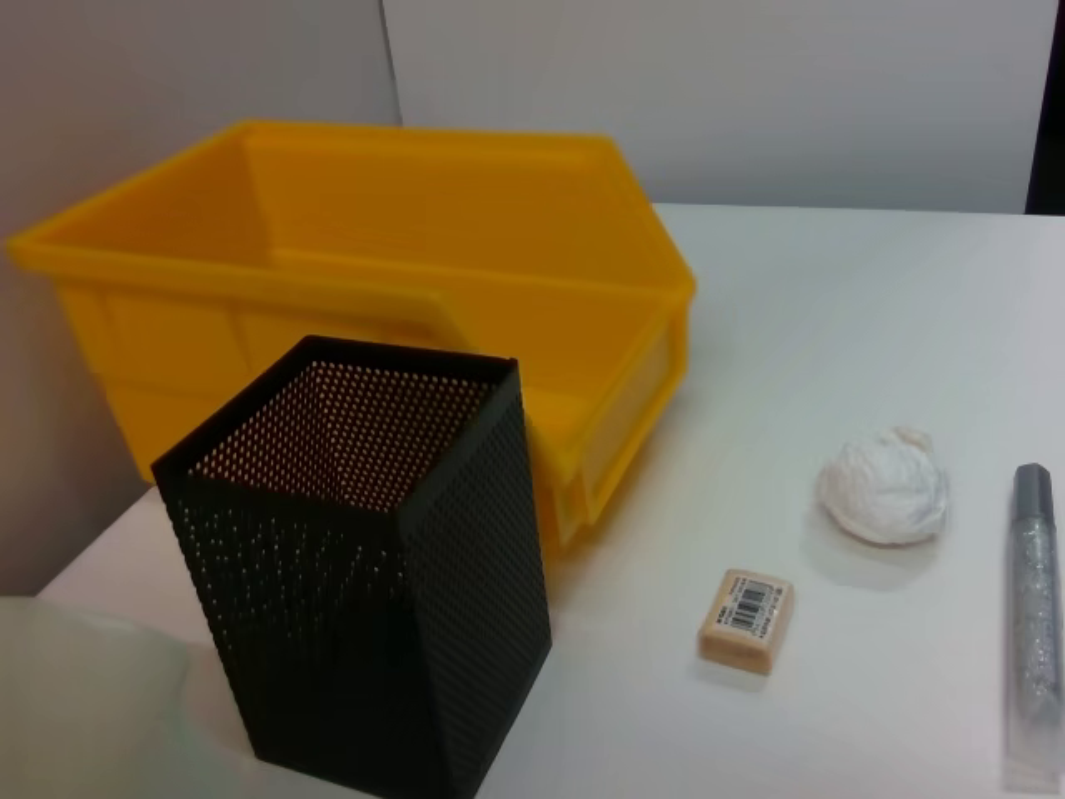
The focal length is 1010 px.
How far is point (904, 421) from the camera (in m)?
0.421
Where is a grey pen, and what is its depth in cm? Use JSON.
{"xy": [1030, 608], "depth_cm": 31.4}
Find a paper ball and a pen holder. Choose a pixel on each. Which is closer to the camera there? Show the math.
Paper ball: pixel (881, 488), depth ≈ 34.3 cm
Pen holder: pixel (370, 558), depth ≈ 23.7 cm
Comparison: 23.7 < 34.3
Closer to the camera: pen holder
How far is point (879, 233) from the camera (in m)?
0.576
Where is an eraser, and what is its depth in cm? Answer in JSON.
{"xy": [744, 618], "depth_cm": 31.9}
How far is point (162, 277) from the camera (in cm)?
34.2
